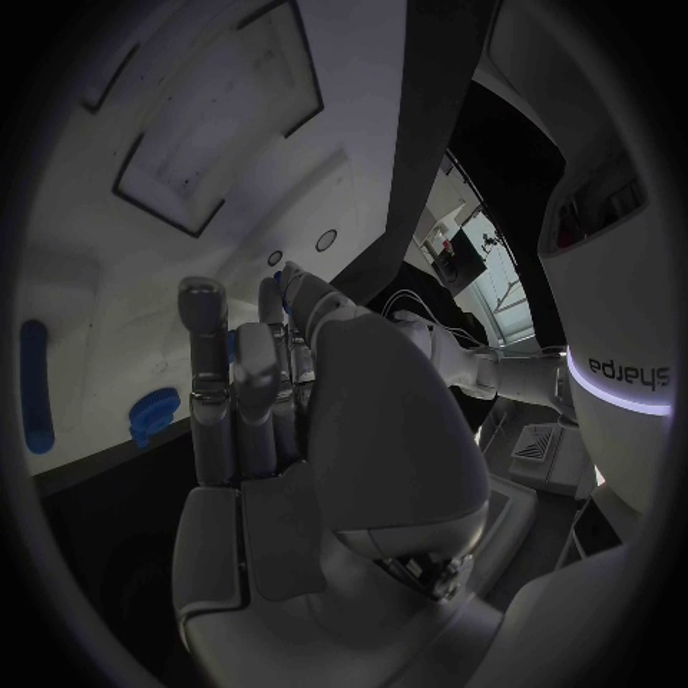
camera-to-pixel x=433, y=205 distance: 1.271 meters
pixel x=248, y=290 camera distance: 0.143 meters
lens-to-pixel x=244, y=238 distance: 0.101 meters
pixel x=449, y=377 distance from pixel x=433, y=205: 1.388 meters
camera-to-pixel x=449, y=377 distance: 0.376 meters
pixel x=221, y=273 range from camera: 0.109 meters
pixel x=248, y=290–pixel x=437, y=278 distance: 1.670 meters
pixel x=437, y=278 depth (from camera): 1.480 meters
